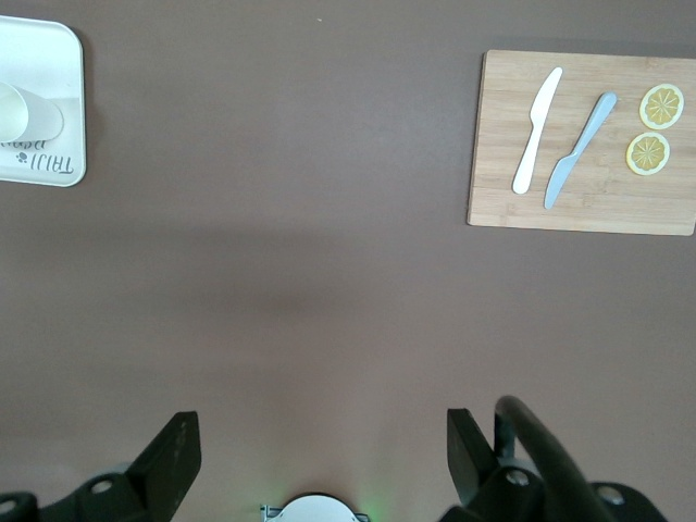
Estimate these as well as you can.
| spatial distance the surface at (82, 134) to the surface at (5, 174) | 133 millimetres. |
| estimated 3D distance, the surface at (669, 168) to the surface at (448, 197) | 313 millimetres. |
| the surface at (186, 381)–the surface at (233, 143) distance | 386 millimetres. |
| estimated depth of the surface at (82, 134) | 600 millimetres. |
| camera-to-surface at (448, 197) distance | 616 millimetres. |
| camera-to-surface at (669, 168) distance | 592 millimetres. |
